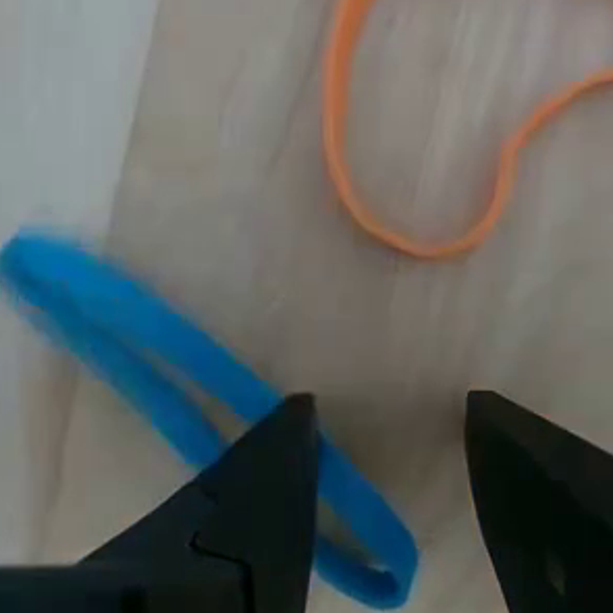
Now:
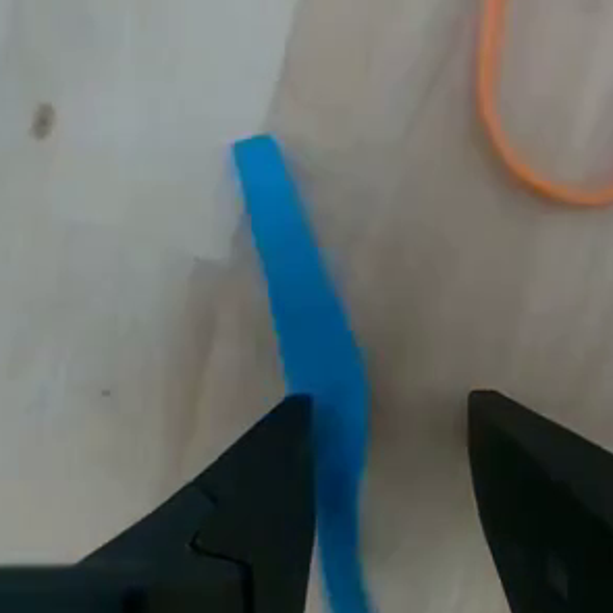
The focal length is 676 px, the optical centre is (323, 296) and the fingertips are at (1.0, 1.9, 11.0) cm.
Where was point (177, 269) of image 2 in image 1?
[32, 341]
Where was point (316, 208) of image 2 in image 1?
[171, 272]
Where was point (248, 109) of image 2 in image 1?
[97, 180]
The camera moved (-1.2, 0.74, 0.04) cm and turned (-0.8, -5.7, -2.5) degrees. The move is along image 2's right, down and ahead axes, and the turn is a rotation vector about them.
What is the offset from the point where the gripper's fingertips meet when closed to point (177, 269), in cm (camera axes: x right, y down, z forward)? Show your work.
Same point in image 1: (32, 341)
Lens distortion: small
Without the rotation = (32, 341) rotated by (0.8, 5.7, 2.5) degrees = (107, 319)
Parallax in x = 107 - 177 = -70 px
Pixels from centre = 107 - 323 = -216 px
Depth = (focal length · move right - pixels from centre · move ahead) / parallax = (676 · (-1.2) - (-216) · 0.04) / (-70) = (-811.2 - (-8.64)) / (-70) = -802.56 / (-70) = 11.5 cm
Right of the camera = (x - centre x) · depth / focal length = (177 - 323) · 11.5 / 676 = -2.5 cm
Down from the camera = (y - centre y) · depth / focal length = (269 - 296) · 11.5 / 676 = -0.5 cm
Offset = (right, down, depth) - fingertips = (-2.5, -0.5, 11.5) - (1.0, 1.9, 11.0) = (-3.5, -2.4, 0.5) cm
Would closing now pinch that exact spot? no
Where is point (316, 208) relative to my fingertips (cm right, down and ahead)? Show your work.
Same point in image 1: (171, 272)
Lens distortion: small
Without the rotation = (171, 272) rotated by (0.8, 5.7, 2.5) degrees = (242, 258)
Parallax in x = 242 - 316 = -74 px
Pixels from centre = 242 - 323 = -81 px
Depth = (focal length · move right - pixels from centre · move ahead) / parallax = (676 · (-1.2) - (-81) · 0.04) / (-74) = (-811.2 - (-3.24)) / (-74) = -807.96 / (-74) = 10.9 cm
Right of the camera = (x - centre x) · depth / focal length = (316 - 323) · 10.9 / 676 = -0.1 cm
Down from the camera = (y - centre y) · depth / focal length = (208 - 296) · 10.9 / 676 = -1.4 cm
Offset = (right, down, depth) - fingertips = (-0.1, -1.4, 10.9) - (1.0, 1.9, 11.0) = (-1.1, -3.3, -0.1) cm
Would closing now pinch that exact spot? no
